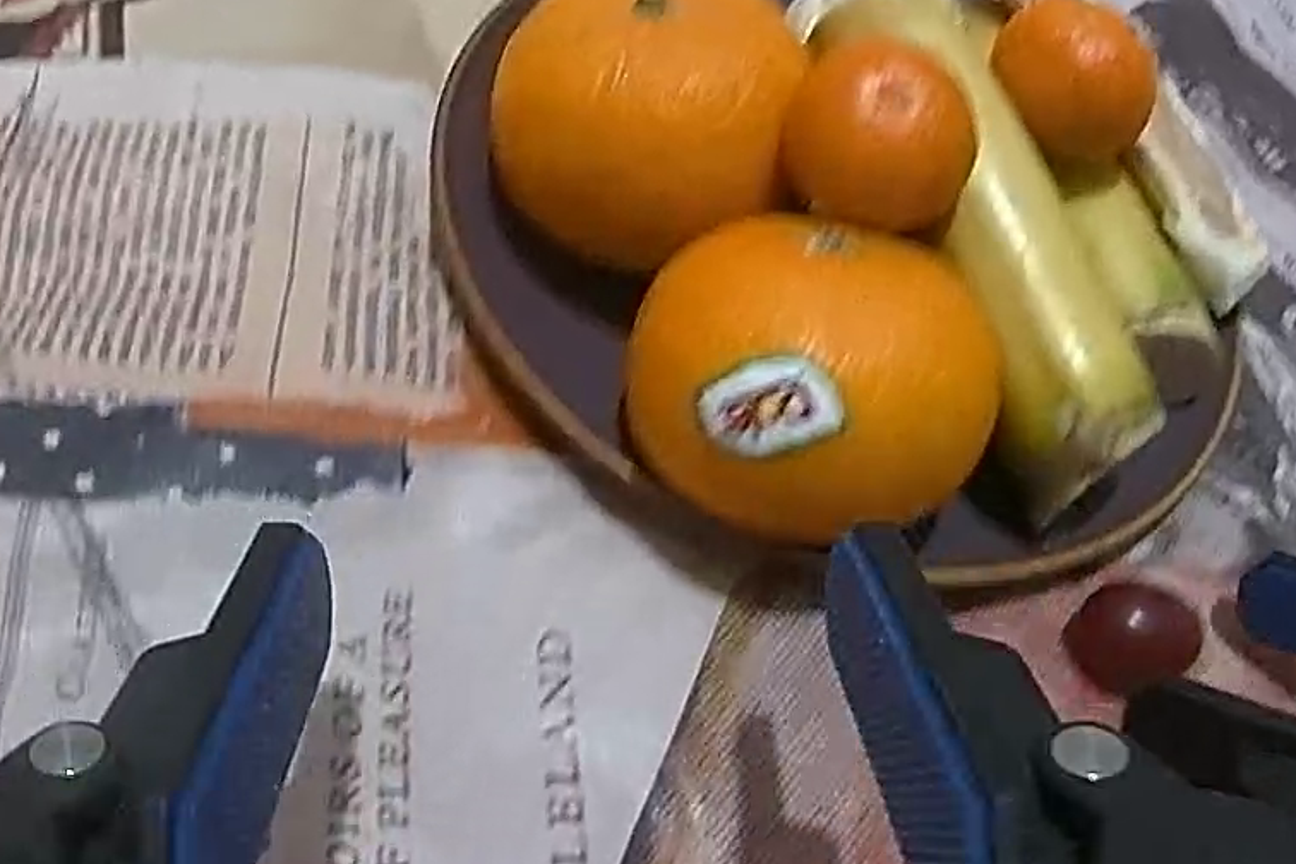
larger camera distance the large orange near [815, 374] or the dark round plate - the dark round plate
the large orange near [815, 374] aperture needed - 5.9 centimeters
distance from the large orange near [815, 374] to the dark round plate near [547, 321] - 6.6 centimeters
